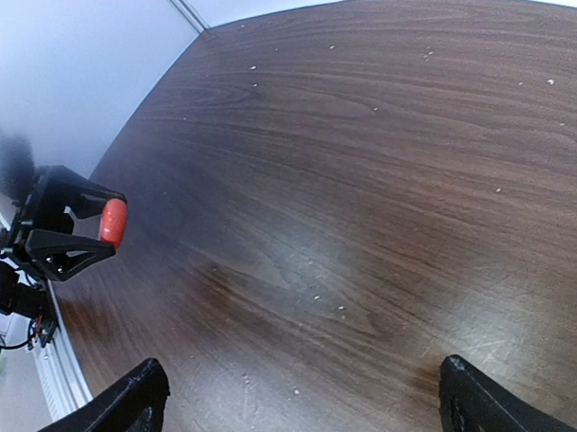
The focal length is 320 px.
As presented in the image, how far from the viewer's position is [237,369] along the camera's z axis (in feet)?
0.809

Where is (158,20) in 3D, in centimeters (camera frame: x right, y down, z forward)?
(-34.2, -50.7, 68.5)

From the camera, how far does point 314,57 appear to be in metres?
0.400

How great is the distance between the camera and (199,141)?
1.438ft

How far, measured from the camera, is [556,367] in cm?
13.3

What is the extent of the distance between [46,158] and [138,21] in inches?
15.96

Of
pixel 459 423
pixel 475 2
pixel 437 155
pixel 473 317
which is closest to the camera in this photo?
pixel 459 423

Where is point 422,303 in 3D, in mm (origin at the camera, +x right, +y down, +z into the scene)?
(91, 60, 200)

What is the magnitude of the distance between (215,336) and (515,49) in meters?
0.412

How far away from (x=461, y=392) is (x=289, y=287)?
0.623ft

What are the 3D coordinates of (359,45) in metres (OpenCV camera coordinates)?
(0.089, -0.218, 0.365)

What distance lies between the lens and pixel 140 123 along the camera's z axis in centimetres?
61.0

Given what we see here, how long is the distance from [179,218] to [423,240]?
28.1 cm

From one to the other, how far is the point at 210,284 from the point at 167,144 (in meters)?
0.289

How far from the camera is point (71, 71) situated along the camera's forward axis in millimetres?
577

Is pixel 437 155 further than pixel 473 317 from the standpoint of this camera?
Yes

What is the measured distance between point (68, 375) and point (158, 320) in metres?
0.231

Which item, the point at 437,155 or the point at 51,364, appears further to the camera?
the point at 51,364

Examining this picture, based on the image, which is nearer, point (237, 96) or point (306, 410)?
point (306, 410)

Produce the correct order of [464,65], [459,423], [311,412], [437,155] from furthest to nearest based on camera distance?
1. [464,65]
2. [437,155]
3. [311,412]
4. [459,423]

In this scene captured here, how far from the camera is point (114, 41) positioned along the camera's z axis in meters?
0.625

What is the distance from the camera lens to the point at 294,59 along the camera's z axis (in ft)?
1.385

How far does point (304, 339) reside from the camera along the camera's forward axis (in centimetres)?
23.2
